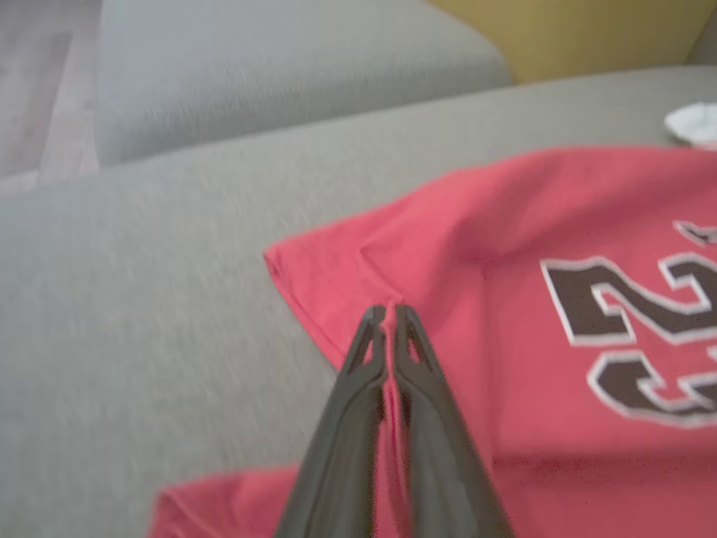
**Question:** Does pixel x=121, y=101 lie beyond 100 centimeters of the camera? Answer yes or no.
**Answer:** no

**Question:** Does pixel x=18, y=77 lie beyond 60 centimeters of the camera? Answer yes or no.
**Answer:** yes

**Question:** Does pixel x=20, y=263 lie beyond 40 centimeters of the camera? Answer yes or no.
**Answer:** no

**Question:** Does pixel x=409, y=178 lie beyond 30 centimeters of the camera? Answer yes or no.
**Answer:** no

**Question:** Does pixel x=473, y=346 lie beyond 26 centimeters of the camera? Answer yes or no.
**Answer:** no

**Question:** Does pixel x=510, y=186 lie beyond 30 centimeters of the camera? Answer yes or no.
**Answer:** no

